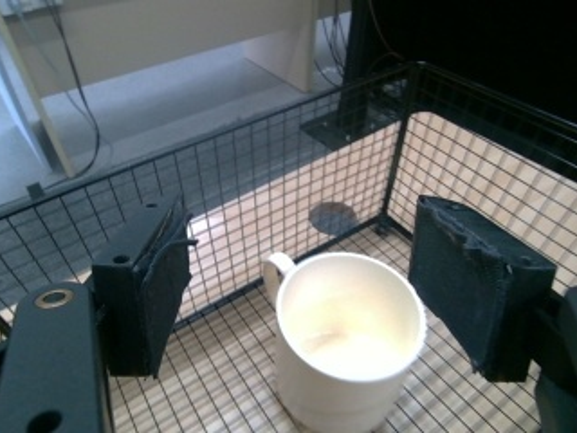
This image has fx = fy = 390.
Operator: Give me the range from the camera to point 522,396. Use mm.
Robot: It's roughly 285 millimeters from the lens.
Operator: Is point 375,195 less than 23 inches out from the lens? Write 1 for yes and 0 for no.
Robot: 1
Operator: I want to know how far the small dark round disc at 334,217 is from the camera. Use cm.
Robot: It's roughly 40.6 centimeters from the lens.
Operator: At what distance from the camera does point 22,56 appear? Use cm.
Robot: 111.3 centimeters or so.
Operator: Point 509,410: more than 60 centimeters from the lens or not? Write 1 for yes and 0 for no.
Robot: 0
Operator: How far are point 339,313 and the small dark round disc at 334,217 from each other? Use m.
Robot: They're about 0.148 meters apart.
